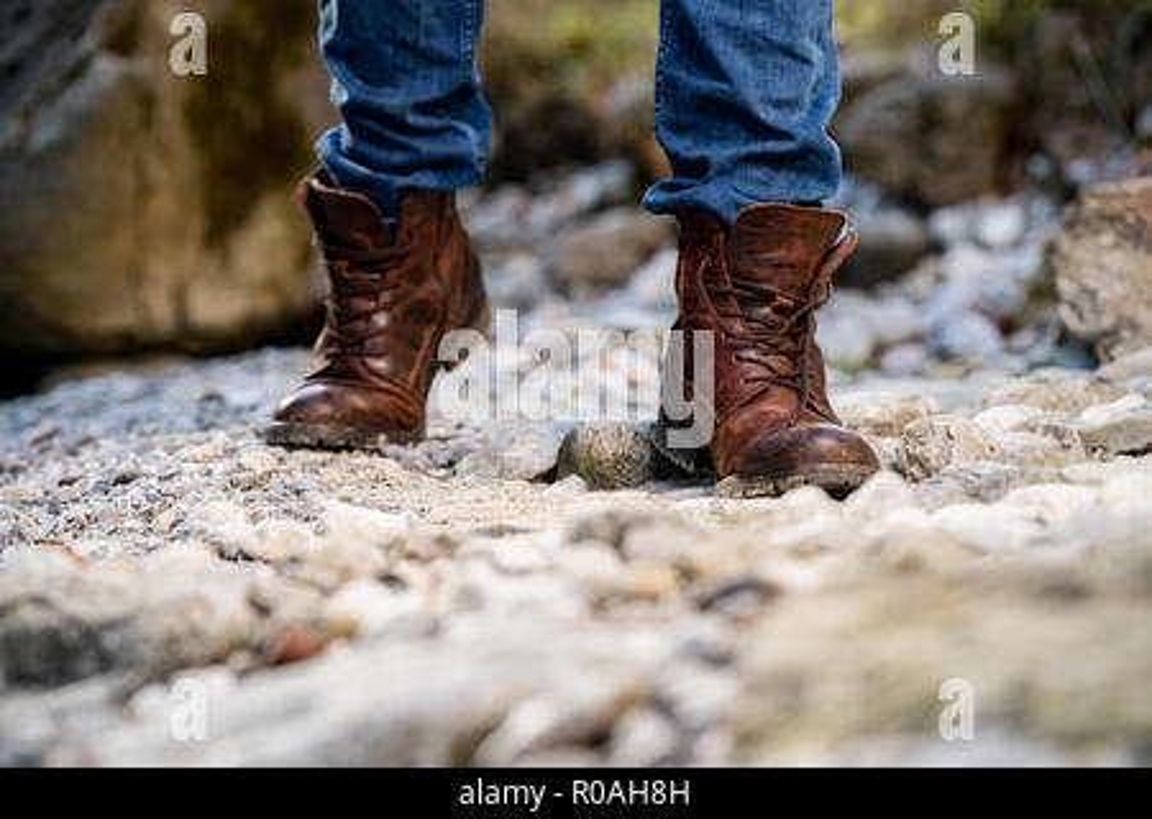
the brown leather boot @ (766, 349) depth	110.5 cm.
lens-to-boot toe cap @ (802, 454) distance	104.7 cm.
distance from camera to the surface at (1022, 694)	72.1 cm.
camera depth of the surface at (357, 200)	119.2 cm.
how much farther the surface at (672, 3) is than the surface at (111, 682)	28.1 cm.
